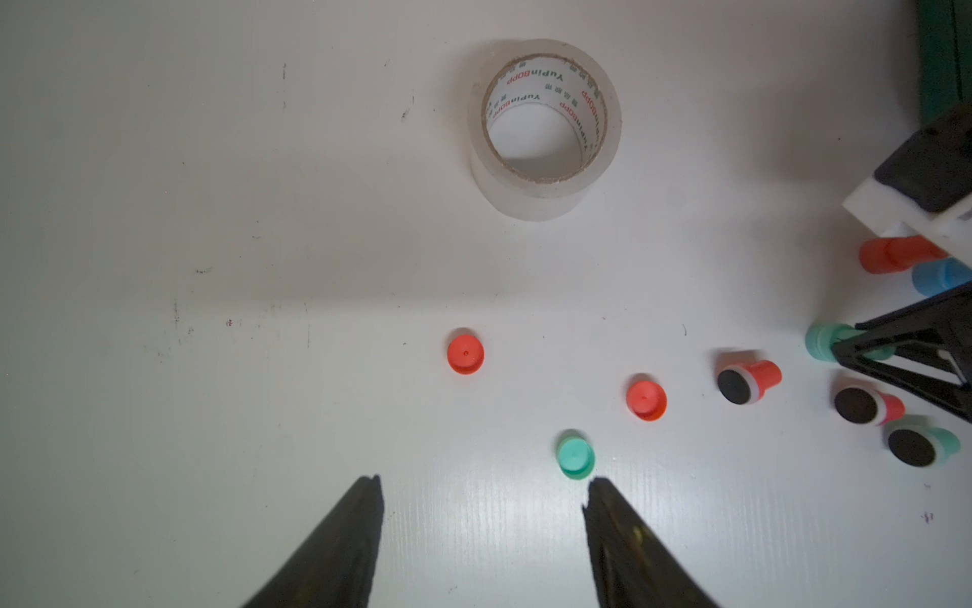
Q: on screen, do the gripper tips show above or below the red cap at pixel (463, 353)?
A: The gripper tips appear below the red cap at pixel (463, 353) in the camera image.
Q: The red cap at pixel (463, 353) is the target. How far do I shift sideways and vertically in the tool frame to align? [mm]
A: It's 15 mm left and 52 mm down.
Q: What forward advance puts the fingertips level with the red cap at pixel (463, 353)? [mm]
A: Around 140 mm to go.
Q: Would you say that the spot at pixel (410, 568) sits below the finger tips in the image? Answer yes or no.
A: Yes.
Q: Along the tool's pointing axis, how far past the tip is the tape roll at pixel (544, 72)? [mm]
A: About 209 mm, forward only.
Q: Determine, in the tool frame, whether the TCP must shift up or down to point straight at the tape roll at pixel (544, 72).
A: It's up in the gripper's frame.
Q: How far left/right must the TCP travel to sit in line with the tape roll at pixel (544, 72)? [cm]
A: It's 4.1 cm right.
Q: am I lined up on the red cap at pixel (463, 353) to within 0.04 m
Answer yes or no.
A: no
